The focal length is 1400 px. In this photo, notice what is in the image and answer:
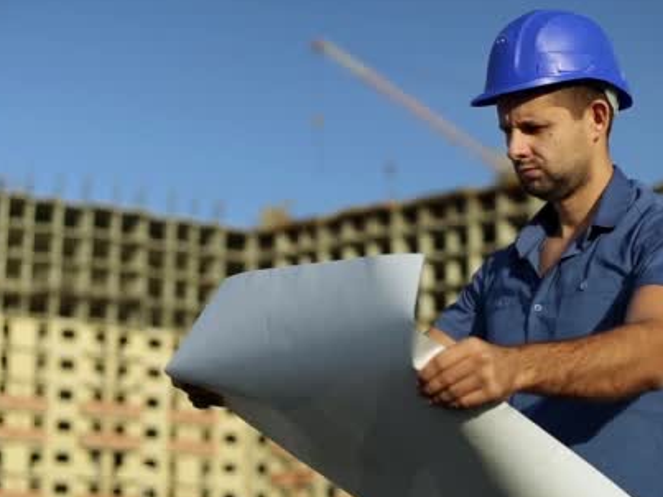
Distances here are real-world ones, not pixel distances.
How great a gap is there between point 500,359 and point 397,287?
0.23 meters

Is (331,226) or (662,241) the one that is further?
(331,226)

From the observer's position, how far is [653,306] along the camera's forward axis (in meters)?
2.77

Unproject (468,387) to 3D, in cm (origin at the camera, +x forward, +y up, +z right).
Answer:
(249, -25, 24)

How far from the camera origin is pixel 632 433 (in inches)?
114

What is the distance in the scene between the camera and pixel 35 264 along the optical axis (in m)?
56.4

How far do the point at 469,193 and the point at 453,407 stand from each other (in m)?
54.5

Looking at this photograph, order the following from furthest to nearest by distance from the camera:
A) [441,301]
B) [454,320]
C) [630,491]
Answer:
1. [441,301]
2. [454,320]
3. [630,491]

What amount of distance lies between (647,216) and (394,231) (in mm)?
55663

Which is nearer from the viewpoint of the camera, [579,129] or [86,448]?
[579,129]

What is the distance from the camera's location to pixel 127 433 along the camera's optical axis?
191 ft

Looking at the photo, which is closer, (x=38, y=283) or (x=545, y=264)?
(x=545, y=264)

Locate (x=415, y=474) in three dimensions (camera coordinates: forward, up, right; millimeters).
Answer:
(2811, -454, 168)

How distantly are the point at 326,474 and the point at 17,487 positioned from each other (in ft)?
177

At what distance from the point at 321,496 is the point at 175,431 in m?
6.82

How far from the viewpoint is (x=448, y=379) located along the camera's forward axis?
2502 millimetres

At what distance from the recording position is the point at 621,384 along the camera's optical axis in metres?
2.65

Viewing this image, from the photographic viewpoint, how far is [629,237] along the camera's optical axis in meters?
3.11

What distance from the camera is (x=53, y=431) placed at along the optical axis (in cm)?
5641

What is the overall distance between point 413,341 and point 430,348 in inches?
1.5

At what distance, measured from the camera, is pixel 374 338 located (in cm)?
261

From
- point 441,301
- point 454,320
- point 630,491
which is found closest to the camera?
point 630,491

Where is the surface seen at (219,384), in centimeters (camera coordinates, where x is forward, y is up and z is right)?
(312, -30, -25)
